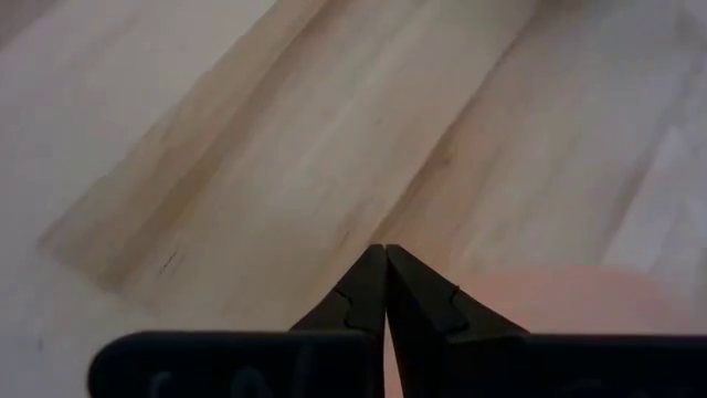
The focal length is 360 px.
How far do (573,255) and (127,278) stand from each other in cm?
22.8

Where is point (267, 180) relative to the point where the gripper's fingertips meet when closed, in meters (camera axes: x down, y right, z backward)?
(-0.028, -0.044, -0.029)

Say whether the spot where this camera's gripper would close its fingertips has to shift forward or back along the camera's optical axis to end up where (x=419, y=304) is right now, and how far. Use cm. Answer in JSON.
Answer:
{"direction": "back", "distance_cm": 4.1}

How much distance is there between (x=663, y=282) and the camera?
10.04 inches

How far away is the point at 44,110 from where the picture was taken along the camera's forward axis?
110mm

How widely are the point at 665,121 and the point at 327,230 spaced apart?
10.19 inches

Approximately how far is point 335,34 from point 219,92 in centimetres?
5.4

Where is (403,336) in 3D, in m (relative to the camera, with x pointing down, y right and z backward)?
(0.030, 0.011, -0.081)

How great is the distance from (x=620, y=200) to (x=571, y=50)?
3.99 inches

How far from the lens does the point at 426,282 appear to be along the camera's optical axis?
0.08 metres

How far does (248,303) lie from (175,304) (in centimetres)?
2.5

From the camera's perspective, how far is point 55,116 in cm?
11.1

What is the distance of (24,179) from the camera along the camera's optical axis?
10.9 centimetres

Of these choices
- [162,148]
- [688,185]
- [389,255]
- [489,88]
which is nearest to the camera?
[389,255]

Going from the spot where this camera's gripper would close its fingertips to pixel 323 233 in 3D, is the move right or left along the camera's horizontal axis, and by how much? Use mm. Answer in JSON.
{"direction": "left", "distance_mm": 24}

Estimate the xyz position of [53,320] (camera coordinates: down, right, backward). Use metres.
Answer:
(0.037, -0.096, -0.112)

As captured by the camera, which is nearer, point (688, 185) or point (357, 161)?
point (357, 161)

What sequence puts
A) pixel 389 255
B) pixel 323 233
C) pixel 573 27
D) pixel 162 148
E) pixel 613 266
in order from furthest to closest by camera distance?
pixel 613 266 > pixel 573 27 > pixel 323 233 > pixel 162 148 > pixel 389 255

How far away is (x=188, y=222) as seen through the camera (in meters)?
0.13

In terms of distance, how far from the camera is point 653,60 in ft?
0.79

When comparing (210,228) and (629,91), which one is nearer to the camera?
(210,228)

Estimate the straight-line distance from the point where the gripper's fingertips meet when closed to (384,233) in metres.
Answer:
0.05

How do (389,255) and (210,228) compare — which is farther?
(210,228)

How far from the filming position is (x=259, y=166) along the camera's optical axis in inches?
5.38

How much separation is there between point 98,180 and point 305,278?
8.0cm

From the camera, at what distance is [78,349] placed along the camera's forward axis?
0.12 m

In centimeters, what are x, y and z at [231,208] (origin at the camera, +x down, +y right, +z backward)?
(0.2, -4.6, -13.3)
